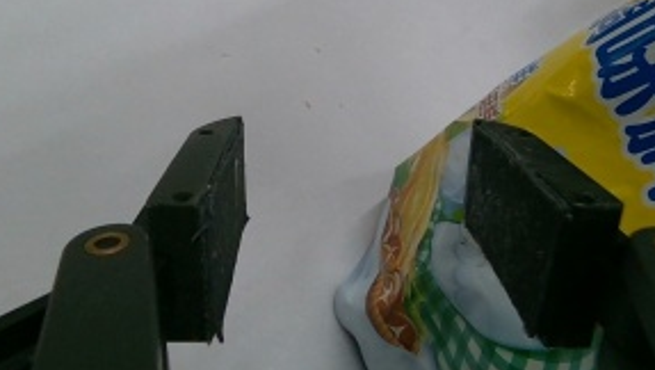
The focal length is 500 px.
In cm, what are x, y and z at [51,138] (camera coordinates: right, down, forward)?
(-10.2, -1.7, 17.8)

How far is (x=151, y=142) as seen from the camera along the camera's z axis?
7.56 inches

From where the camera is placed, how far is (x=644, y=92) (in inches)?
4.45

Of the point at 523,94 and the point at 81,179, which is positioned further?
the point at 81,179

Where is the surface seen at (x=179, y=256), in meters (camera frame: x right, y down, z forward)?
(-0.023, 0.011, 0.078)

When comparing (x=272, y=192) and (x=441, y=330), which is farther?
(x=272, y=192)

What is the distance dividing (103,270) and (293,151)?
15.2 centimetres

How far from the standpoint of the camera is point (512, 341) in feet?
0.40

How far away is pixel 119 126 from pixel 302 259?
8.8cm

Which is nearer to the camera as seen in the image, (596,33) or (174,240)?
(174,240)

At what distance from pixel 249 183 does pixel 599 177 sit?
12.6 cm

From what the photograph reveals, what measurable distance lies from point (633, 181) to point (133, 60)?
18.4cm

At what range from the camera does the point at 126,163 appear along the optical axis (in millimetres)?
185

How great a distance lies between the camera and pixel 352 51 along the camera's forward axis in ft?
0.84

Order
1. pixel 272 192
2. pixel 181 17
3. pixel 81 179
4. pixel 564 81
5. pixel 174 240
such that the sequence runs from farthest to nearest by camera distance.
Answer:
pixel 181 17 > pixel 272 192 > pixel 81 179 > pixel 564 81 > pixel 174 240

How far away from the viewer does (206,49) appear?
221mm

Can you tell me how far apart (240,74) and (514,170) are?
6.37 inches

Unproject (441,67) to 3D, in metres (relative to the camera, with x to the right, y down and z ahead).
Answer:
(0.064, -0.066, 0.276)

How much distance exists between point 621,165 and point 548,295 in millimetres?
57

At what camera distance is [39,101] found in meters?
0.18

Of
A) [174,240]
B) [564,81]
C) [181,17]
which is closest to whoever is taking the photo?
[174,240]

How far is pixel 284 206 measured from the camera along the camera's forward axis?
0.665 ft

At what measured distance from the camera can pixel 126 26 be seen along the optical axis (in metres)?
0.21
